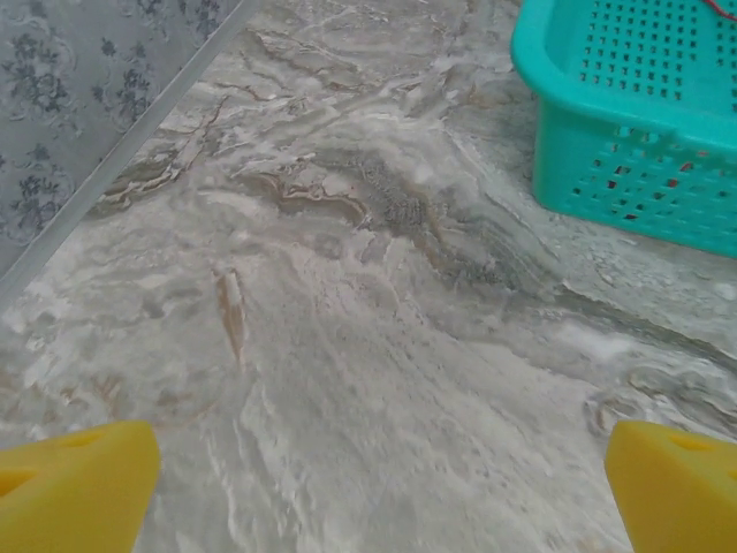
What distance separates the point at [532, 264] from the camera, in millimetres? About 247 mm.
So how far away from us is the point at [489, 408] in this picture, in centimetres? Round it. About 21 cm.
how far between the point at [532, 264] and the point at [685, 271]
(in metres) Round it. About 0.08 m.
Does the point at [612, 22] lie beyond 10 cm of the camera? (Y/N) Y.
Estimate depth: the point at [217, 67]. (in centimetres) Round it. About 33 cm.
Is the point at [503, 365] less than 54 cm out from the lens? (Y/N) Y.
